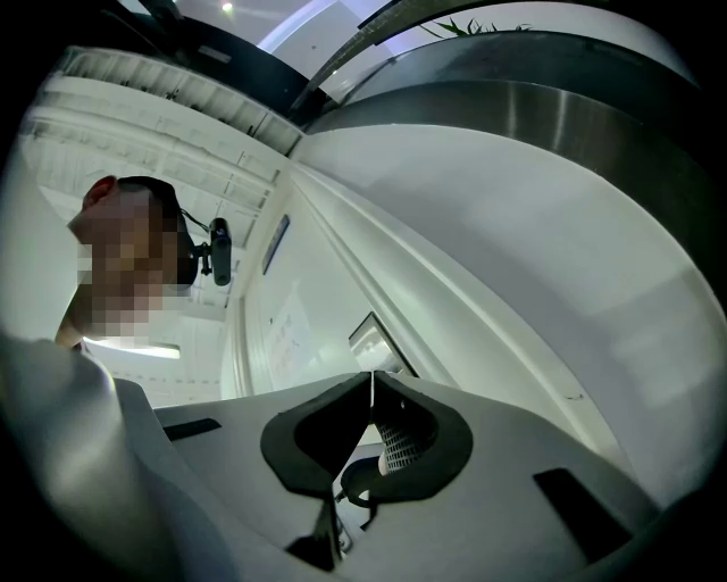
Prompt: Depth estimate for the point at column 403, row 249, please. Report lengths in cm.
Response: 19.6 cm.

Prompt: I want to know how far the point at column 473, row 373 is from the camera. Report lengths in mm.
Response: 131 mm.

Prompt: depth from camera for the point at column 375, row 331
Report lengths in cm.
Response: 25.4 cm.

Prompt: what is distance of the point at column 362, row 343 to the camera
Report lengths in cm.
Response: 26.6 cm.

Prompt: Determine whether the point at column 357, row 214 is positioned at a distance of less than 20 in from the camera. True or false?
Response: True.

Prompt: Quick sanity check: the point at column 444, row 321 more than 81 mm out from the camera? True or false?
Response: True.

